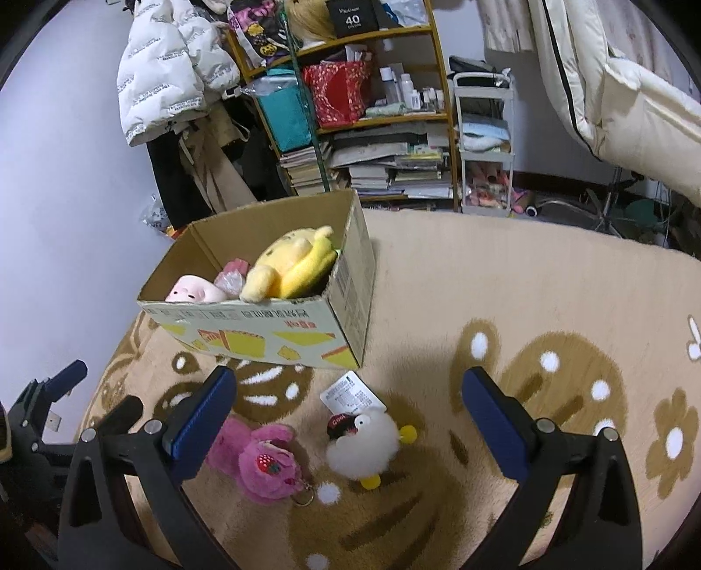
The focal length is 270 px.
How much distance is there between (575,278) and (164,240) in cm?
148.6

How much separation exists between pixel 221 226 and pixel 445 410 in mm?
336

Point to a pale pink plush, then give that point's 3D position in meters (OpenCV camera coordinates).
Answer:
[193, 292], at (-0.175, 0.001, 0.269)

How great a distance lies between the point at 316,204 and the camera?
0.920 feet

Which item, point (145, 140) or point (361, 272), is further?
point (145, 140)

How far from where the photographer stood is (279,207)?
0.290 metres

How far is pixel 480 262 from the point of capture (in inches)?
12.07

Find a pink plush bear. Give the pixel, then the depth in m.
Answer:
(263,461), 0.168 m

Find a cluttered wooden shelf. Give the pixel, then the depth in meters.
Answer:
[364,97], 0.790 meters

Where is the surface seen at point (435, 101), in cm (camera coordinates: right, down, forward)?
(30.3, -66.5, 74.9)

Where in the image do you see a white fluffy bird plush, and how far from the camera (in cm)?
(364, 445), 17.6 cm

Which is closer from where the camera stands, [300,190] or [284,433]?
[284,433]

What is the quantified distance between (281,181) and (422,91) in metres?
0.710

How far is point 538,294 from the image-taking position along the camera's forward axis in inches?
9.96

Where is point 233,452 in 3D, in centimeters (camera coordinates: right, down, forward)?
(-10.0, 14.0, 18.9)

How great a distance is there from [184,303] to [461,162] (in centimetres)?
92.7

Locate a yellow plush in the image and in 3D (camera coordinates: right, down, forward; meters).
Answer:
[289,268], at (-0.042, -0.016, 0.186)

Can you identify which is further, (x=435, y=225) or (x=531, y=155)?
(x=531, y=155)

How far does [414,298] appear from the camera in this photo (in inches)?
11.70

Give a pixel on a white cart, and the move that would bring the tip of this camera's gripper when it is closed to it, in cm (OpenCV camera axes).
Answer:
[482, 145], offset (43.9, -51.6, 59.2)

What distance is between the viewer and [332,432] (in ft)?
0.652

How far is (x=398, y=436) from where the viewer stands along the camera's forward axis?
186 mm

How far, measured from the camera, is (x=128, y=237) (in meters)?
0.909
